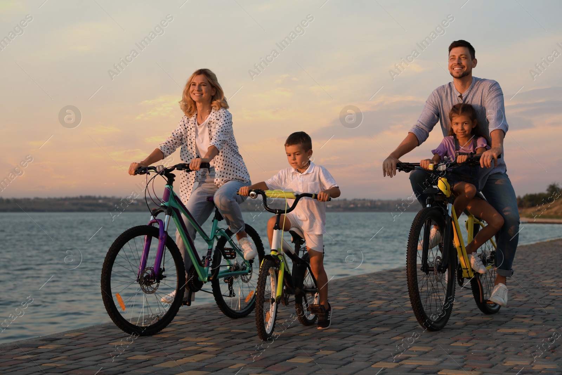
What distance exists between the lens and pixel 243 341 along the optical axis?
443 centimetres

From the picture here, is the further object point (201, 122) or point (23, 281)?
point (23, 281)

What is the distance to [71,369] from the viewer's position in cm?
358

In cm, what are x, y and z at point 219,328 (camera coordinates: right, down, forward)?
(-56, 127, 505)

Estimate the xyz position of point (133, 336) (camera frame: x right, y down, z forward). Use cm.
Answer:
(-121, 123, 461)

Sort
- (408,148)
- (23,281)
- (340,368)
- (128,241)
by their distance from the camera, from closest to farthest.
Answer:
(340,368) → (128,241) → (408,148) → (23,281)

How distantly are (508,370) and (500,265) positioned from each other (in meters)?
2.19

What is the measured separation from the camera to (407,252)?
454cm

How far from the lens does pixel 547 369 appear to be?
3.48 meters

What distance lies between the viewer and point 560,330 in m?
4.73

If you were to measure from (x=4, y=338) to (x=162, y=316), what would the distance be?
5462 millimetres

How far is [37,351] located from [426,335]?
3.04 metres

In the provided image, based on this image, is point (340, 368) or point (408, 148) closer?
point (340, 368)

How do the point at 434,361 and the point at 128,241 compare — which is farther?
the point at 128,241

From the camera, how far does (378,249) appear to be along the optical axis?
2806cm

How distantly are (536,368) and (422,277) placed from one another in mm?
1359

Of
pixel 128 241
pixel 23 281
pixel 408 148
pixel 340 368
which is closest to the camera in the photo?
pixel 340 368

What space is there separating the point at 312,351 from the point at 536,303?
343 centimetres

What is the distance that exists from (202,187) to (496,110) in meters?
2.87

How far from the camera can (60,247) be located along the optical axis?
35250 millimetres

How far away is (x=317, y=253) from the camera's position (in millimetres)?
4805

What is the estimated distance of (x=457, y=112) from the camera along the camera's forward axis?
511 centimetres

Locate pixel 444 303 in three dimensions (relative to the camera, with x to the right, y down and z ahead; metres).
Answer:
(1.43, 1.01, 4.89)
